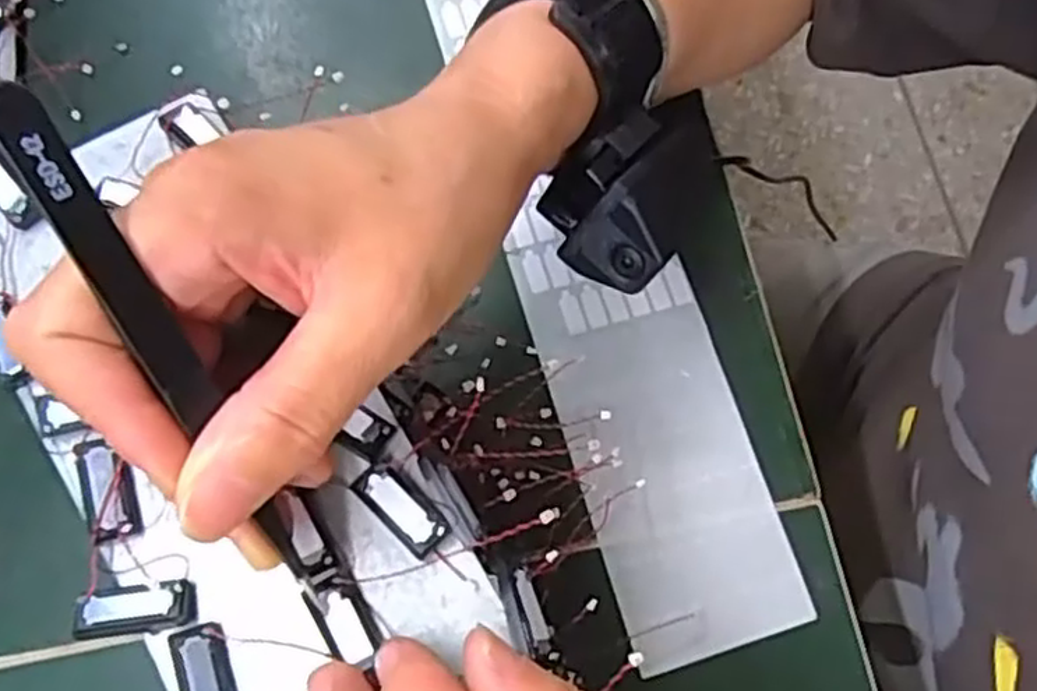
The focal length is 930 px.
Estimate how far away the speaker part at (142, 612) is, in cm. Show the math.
Endpoints: (75, 618), (196, 602)
Real size ≈ 3.0 cm
Size in pixels = √((196 - 75)² + (618 - 602)²) = 122 px
Distance = focal length × real size / size in pixels = 930 × 3.0 / 122 = 22.9 cm
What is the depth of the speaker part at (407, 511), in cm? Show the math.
Endpoints: (365, 471), (438, 547)
Real size ≈ 2.7 cm
Size in pixels = √((438 - 365)² + (547 - 471)²) = 105 px
Distance = focal length × real size / size in pixels = 930 × 2.7 / 105 = 23.9 cm
